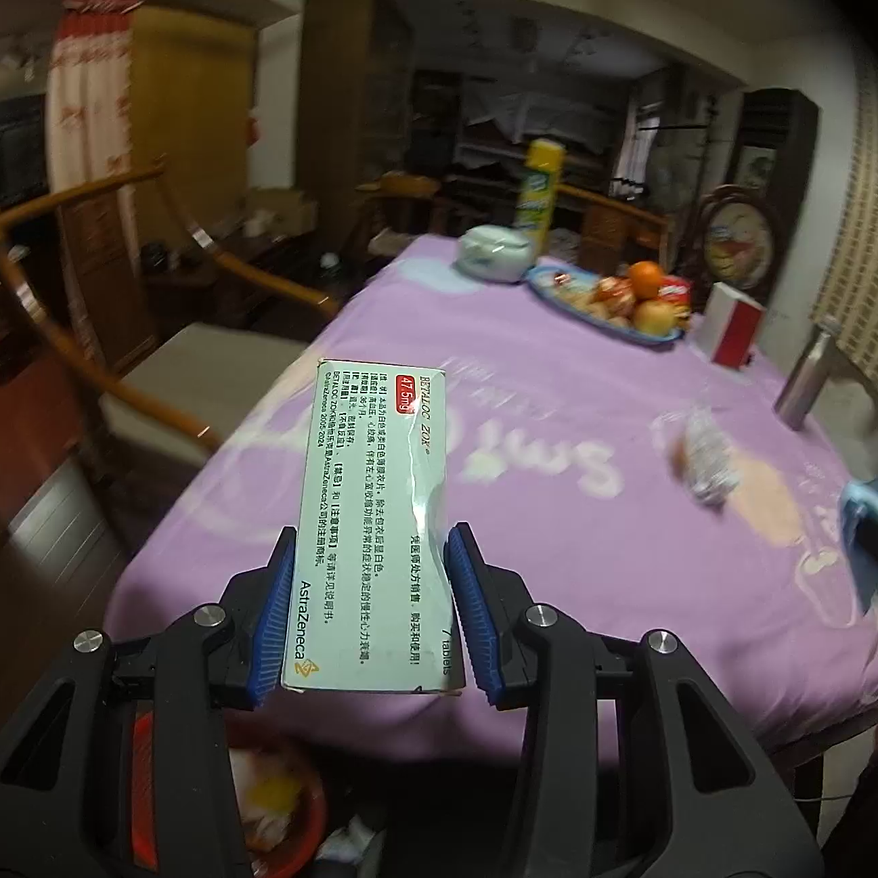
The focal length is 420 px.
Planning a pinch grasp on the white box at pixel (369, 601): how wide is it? 3.9 cm
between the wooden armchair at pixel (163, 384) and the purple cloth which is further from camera the wooden armchair
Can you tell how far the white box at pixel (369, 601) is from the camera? 9.6 cm
